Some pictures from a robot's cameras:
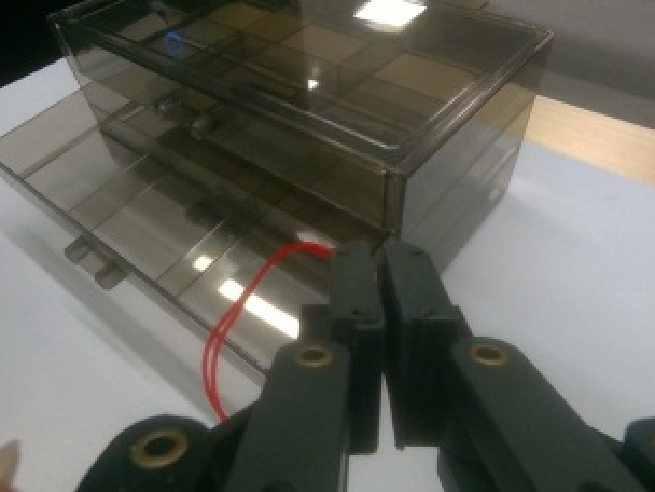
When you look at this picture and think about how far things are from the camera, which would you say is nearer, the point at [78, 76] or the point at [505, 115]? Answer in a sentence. Between the point at [78, 76] and the point at [505, 115], the one more in the foreground is the point at [505, 115].
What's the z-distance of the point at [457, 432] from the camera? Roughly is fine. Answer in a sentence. The camera is separated from the point at [457, 432] by 7 cm.
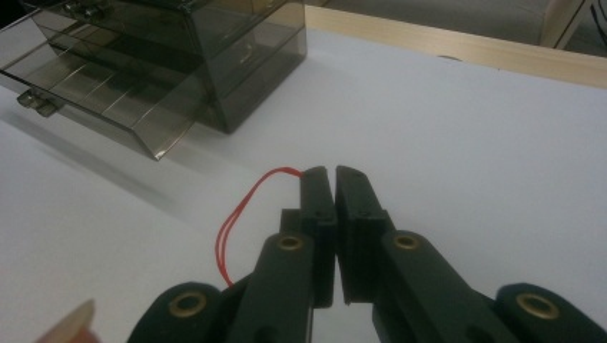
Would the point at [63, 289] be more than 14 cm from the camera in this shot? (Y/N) Y
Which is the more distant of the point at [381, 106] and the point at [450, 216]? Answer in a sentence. Looking at the point at [381, 106] and the point at [450, 216], the one further back is the point at [381, 106].
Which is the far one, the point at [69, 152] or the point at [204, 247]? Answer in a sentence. Of the two, the point at [69, 152] and the point at [204, 247], the farther is the point at [69, 152].
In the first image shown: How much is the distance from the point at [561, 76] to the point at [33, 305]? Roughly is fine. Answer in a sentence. The 3D distance between the point at [561, 76] and the point at [33, 305] comes to 175 cm.
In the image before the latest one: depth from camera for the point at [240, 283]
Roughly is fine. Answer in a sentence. From where the picture was taken, the point at [240, 283] is about 26 cm away.
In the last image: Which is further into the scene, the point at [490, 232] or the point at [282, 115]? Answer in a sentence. Seen from the camera, of the point at [490, 232] and the point at [282, 115] the further one is the point at [282, 115].
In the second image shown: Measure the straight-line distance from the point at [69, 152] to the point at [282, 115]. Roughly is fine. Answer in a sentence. The point at [69, 152] and the point at [282, 115] are 19 cm apart.
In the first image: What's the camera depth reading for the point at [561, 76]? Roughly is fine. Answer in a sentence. Along the camera's viewing axis, the point at [561, 76] is 159 cm out.
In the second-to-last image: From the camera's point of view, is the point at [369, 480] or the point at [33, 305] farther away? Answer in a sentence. Looking at the point at [33, 305] and the point at [369, 480], the one further back is the point at [33, 305].
